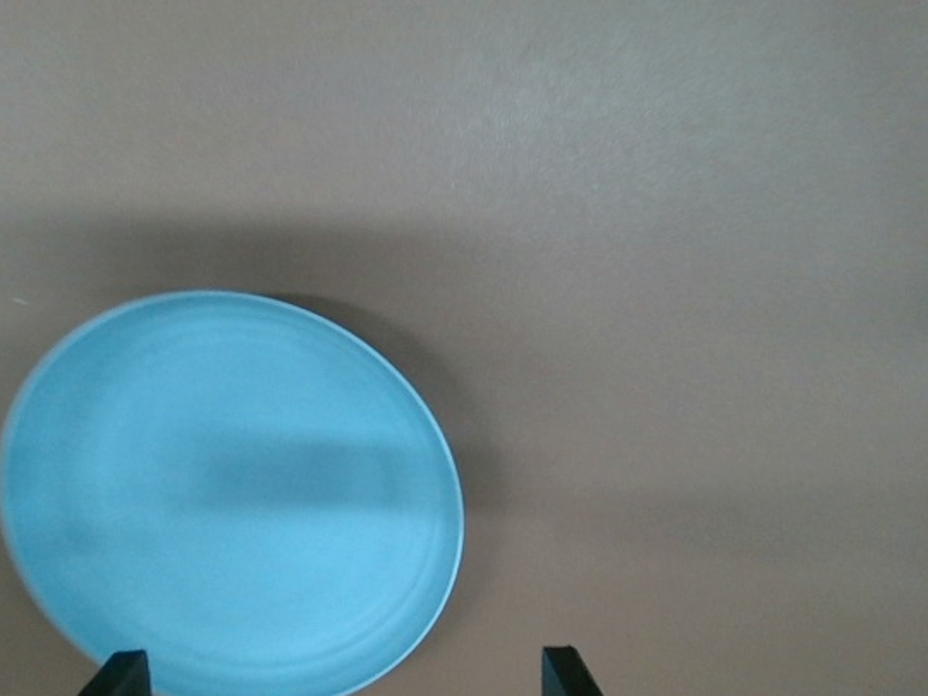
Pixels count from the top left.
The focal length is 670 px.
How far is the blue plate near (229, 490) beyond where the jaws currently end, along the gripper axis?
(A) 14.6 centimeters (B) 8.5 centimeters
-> A
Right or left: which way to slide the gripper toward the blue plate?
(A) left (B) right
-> A
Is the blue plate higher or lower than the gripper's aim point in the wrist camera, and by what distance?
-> Up: 0.8 centimeters
